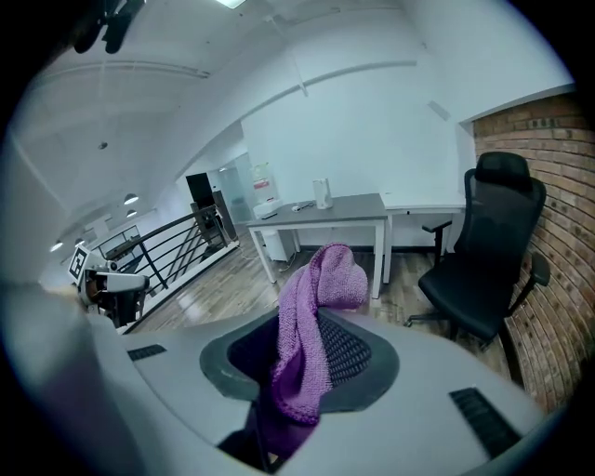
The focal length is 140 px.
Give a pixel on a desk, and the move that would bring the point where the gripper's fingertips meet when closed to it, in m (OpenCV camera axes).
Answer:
(321, 213), offset (0.172, -0.258, 0.973)

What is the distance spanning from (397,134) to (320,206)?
1057mm

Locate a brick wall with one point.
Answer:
(548, 187)

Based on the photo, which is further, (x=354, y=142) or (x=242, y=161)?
(x=242, y=161)

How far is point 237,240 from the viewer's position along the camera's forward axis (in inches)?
120.55

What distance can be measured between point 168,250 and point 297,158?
11.542ft

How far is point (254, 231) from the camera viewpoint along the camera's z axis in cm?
132.3

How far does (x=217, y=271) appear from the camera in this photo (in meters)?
2.14

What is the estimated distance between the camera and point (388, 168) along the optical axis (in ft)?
3.89

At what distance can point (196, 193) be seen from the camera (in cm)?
415.8

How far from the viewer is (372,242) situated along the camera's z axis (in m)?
1.63

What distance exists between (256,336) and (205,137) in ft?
10.38

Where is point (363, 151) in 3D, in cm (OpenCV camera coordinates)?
(64.3, -89.4, 121.3)

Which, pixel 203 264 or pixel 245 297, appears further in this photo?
pixel 203 264

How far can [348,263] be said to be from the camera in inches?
4.53

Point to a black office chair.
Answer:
(493, 243)

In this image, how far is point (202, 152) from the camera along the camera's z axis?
89.98 inches

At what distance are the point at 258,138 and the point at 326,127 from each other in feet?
3.05

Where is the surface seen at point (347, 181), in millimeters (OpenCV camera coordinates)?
(514, -633, 1433)

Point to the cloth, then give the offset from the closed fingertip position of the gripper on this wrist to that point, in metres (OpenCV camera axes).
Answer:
(321, 289), offset (0.024, -0.014, 0.000)

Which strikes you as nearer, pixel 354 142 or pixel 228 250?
pixel 354 142
